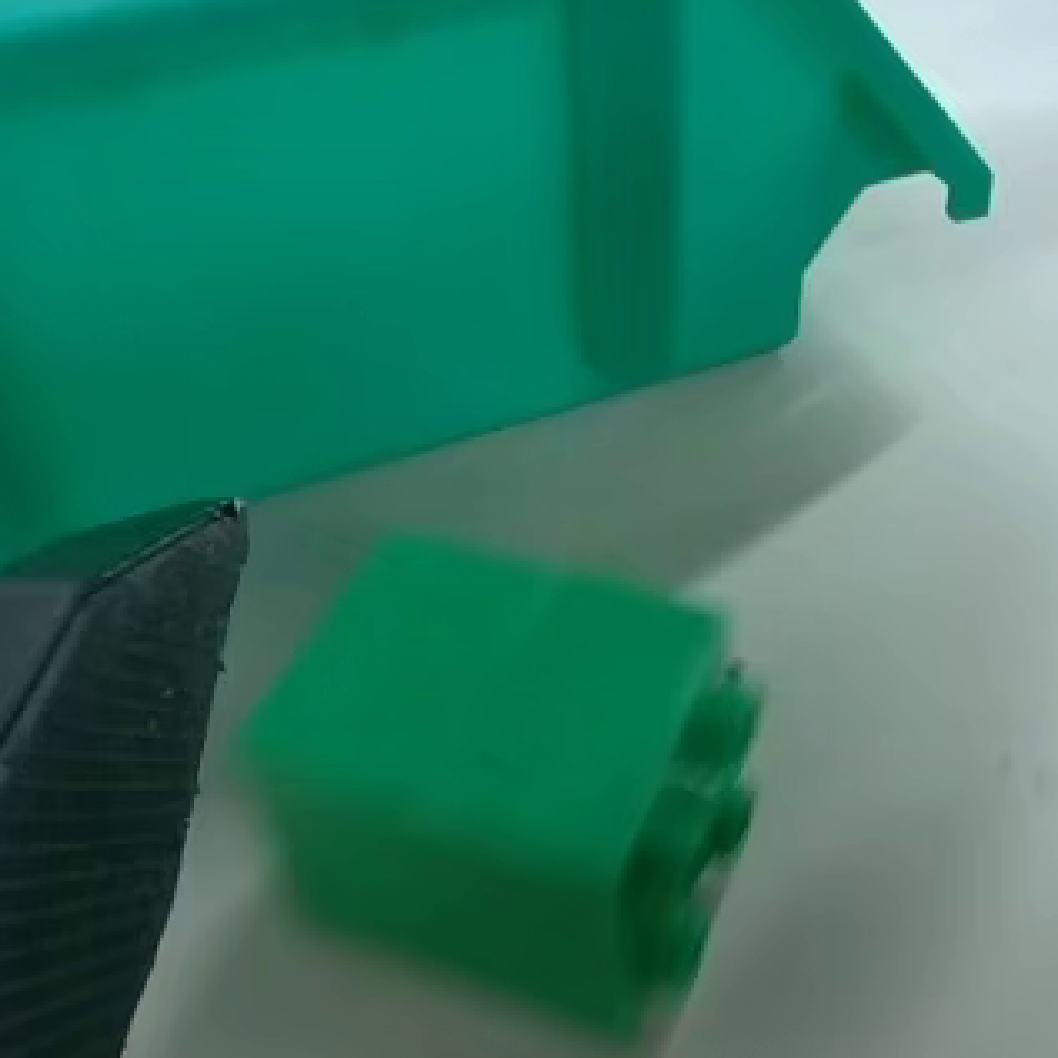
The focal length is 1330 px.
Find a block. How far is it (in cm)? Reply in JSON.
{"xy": [498, 775], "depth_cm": 12.9}
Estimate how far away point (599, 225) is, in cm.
20.1
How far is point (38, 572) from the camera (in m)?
0.078
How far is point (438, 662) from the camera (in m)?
0.139
